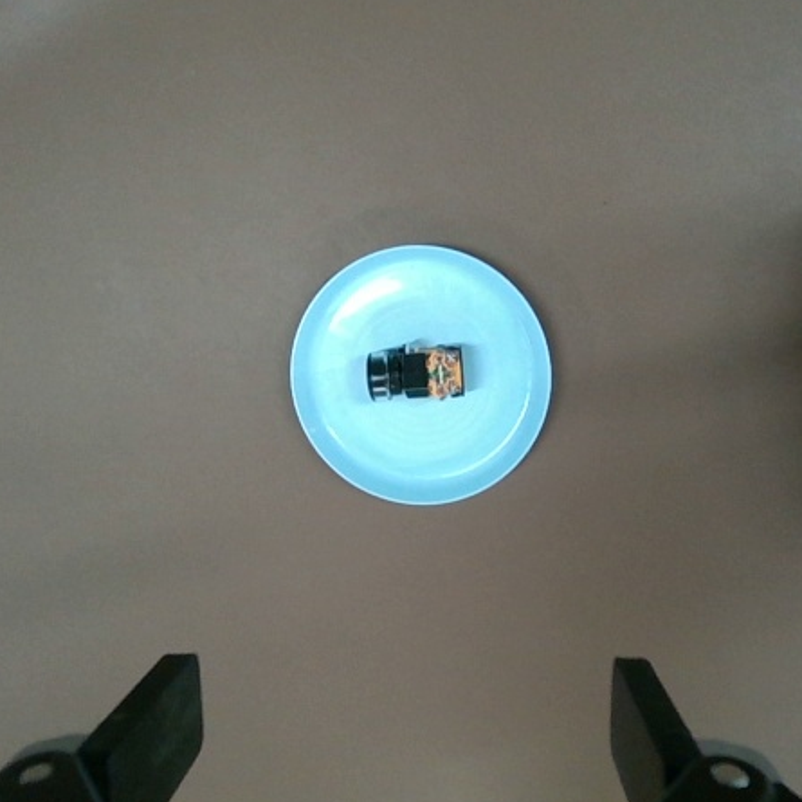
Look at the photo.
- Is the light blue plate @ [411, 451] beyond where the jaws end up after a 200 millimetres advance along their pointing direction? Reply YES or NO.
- YES
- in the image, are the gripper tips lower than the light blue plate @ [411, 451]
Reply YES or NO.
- YES
